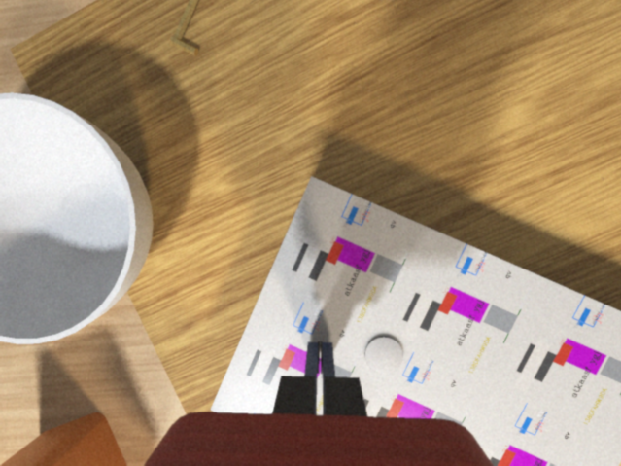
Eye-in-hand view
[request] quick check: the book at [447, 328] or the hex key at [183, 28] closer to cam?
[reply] book
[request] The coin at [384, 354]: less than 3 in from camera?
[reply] no
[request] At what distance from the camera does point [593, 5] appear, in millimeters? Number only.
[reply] 184
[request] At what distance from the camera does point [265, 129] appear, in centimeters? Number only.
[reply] 20.2
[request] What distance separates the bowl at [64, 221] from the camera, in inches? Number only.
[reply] 8.3
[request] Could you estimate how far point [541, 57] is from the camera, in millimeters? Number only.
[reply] 188
